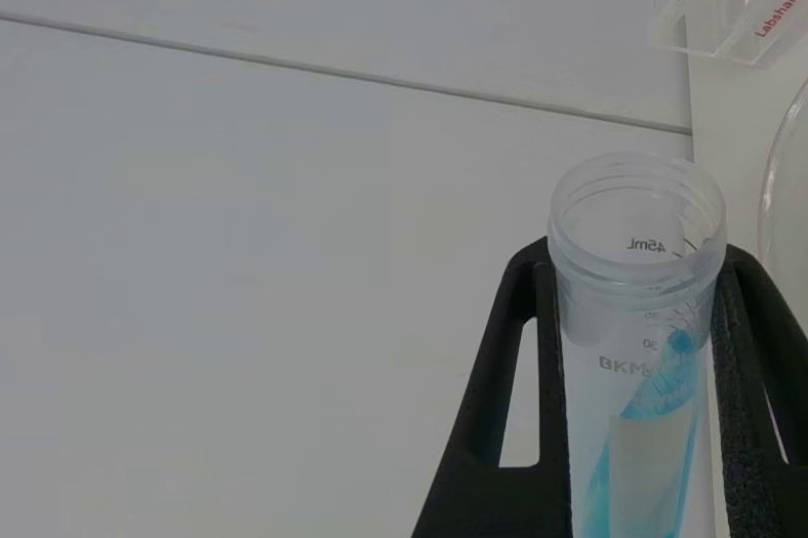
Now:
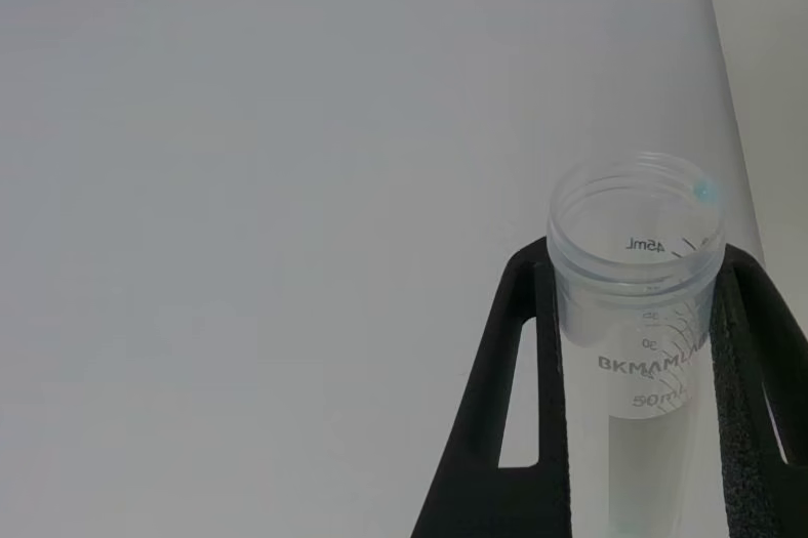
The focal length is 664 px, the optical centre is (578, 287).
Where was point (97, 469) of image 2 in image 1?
out of view
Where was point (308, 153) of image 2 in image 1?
[289, 233]
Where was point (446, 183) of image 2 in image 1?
[413, 286]
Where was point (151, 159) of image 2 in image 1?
[141, 210]
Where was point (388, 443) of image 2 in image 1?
[288, 533]
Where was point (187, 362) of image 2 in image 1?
[109, 407]
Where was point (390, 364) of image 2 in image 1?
[312, 450]
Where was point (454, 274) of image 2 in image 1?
[400, 373]
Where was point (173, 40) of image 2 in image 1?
[196, 113]
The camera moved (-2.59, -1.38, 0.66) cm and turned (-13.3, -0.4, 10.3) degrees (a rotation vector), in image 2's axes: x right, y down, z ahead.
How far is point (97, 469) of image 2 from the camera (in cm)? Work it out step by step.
Match in image 1: out of view, so can't triangulate
Depth ≈ 30.9 cm
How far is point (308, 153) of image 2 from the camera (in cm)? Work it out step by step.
Match in image 1: (289, 233)
Lens distortion: small
Corrected for the turn = (289, 233) rotated by (13.3, 0.4, -10.3) degrees = (264, 129)
Disparity in x = 264 - 308 = -44 px
Pixels from centre = 264 - 578 = -314 px
Depth = (focal length × move right - pixels from centre × move ahead) / disparity = (664 × (-2.59) - (-314) × 0.66) / (-44) = (-1719.76 - (-207.24)) / (-44) = -1512.52 / (-44) = 34.4 cm
